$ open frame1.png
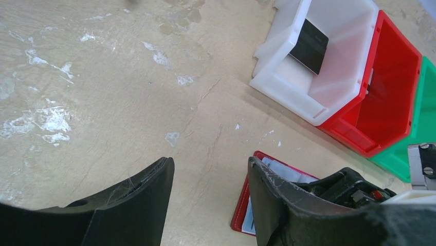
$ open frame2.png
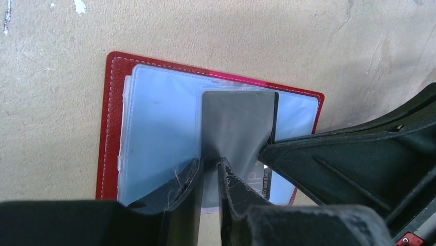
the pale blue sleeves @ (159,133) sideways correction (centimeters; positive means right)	-3.1
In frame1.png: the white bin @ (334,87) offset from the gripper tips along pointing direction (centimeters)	15.7
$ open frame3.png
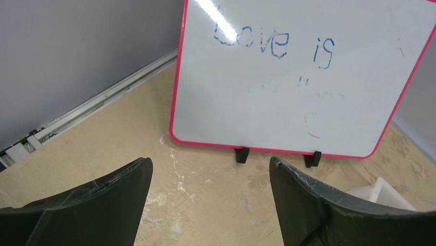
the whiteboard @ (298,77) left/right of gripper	right
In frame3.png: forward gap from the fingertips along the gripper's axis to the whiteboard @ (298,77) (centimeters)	21.8
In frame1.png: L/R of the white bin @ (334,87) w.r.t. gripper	right
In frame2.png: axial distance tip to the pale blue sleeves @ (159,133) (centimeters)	0.8
